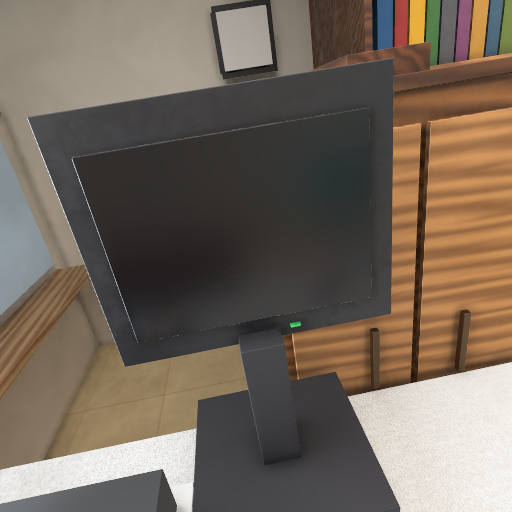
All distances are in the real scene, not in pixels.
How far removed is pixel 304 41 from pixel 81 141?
6.727ft

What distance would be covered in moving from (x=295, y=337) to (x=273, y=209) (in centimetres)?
46.9

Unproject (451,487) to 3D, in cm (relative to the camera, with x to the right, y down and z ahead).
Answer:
(41.1, 48.6, 71.5)

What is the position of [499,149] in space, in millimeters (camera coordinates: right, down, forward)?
(552, -241, 771)

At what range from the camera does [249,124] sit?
499 mm

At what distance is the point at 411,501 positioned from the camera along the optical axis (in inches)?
27.66

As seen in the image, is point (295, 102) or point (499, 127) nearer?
point (295, 102)

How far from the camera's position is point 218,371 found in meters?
2.271

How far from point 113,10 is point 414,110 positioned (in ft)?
6.444

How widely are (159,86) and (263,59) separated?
25.76 inches

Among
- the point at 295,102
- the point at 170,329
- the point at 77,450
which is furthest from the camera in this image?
the point at 77,450

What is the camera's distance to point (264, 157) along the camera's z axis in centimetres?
51.5

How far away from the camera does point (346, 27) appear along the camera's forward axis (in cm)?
143.4

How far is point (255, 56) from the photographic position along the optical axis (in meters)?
2.035

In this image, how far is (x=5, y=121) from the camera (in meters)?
2.065

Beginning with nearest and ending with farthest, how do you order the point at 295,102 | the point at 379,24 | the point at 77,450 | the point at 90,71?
the point at 295,102 < the point at 379,24 < the point at 77,450 < the point at 90,71

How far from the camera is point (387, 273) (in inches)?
24.64

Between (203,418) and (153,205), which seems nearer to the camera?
(153,205)

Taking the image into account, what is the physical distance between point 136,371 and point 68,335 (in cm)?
52.2

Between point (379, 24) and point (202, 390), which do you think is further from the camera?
point (202, 390)

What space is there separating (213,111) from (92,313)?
2540mm

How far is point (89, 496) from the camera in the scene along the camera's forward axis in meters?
0.598

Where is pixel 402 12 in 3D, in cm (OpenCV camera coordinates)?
(59.0, -98.0, 137.0)
